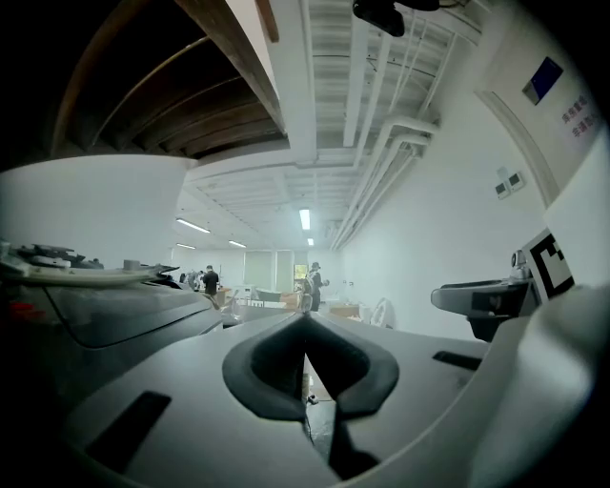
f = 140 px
camera range to the point at (x=228, y=174)	1.75m.
camera range to the point at (x=389, y=308)	1.97m.
camera range to the point at (x=185, y=201)	2.59m.
camera range to the point at (x=329, y=204)	3.24m.
camera range to the point at (x=235, y=206)	3.12m.
camera range to the point at (x=317, y=198)	2.97m.
3D dist the point at (x=228, y=174) to the point at (x=317, y=198)	1.81m.
